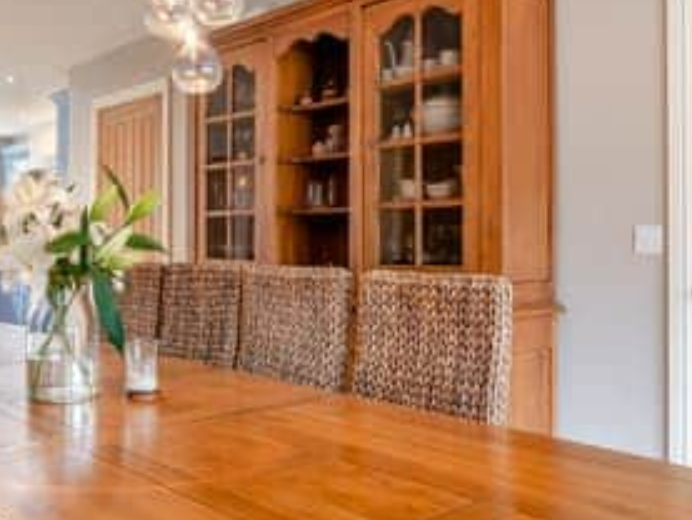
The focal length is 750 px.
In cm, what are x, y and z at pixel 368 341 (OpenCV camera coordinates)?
(4, 19, 187)

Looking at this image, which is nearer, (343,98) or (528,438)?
(528,438)

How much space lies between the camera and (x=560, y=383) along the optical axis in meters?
2.80

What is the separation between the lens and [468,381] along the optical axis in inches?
66.6

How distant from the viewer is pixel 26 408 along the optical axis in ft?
4.81

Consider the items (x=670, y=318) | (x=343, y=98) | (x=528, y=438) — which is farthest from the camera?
(x=343, y=98)

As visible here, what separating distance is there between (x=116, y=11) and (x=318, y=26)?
1585mm

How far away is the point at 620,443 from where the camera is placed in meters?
2.68

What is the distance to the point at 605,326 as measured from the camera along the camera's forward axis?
2714 millimetres

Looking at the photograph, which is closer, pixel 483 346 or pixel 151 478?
pixel 151 478

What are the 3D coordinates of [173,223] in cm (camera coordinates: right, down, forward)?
(-107, -23, 446)

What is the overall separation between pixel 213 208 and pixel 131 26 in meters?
1.54

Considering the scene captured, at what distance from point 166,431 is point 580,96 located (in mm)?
1997

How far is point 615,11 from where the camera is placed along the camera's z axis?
2.67 m

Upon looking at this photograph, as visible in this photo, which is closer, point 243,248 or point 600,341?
point 600,341

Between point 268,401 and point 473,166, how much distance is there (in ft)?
4.40

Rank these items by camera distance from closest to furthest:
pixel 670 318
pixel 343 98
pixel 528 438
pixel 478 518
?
1. pixel 478 518
2. pixel 528 438
3. pixel 670 318
4. pixel 343 98

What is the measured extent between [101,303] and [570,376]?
1850mm

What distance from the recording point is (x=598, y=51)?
2.70m

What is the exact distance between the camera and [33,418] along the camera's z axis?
4.57 feet

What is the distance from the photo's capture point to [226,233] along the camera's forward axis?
3622 millimetres

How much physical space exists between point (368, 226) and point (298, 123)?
2.32 ft

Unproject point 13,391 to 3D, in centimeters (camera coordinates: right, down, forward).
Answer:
(-76, 30, 162)
